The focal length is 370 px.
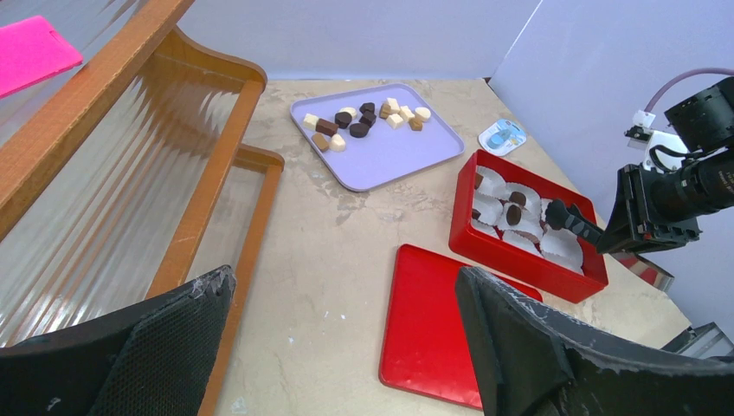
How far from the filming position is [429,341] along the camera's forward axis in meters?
0.48

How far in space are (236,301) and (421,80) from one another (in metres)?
0.68

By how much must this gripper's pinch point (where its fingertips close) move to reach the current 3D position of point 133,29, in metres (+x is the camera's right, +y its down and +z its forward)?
(-0.141, -0.138, 0.080)

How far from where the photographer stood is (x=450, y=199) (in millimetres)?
662

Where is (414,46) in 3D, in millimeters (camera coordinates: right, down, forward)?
(91, -364, 816)

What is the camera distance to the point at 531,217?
67.9cm

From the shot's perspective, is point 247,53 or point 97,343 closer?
point 97,343

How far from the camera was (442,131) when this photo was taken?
0.77 m

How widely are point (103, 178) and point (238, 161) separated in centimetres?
16.7

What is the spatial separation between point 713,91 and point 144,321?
1.675 feet

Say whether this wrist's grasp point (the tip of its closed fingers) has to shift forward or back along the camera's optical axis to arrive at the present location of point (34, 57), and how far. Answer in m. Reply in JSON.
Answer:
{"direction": "forward", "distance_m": 0.029}

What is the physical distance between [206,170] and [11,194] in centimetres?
20.4

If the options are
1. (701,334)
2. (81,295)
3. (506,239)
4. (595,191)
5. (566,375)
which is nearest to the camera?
(566,375)

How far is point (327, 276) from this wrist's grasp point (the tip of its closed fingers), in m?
0.36

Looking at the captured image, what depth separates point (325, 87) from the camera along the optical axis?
2.446 ft

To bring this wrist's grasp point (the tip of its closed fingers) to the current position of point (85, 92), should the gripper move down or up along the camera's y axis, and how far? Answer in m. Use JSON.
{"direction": "up", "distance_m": 0.085}

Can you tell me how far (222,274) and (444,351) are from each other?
0.41 metres

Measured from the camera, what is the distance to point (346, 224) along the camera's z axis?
1.832 feet

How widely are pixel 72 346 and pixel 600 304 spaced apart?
73.1 cm

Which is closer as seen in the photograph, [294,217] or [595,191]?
[294,217]

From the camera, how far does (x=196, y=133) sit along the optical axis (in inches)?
19.89

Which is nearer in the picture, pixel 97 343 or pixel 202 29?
pixel 97 343

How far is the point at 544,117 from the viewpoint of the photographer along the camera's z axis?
0.90 m

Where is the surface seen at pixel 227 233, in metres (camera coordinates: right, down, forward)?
(-0.191, 0.029, 0.486)

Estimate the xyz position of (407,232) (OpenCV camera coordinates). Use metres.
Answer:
(0.054, 0.033, 0.587)

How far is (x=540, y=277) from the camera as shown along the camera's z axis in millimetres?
581

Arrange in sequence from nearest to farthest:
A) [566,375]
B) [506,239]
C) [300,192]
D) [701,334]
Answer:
[566,375]
[300,192]
[506,239]
[701,334]
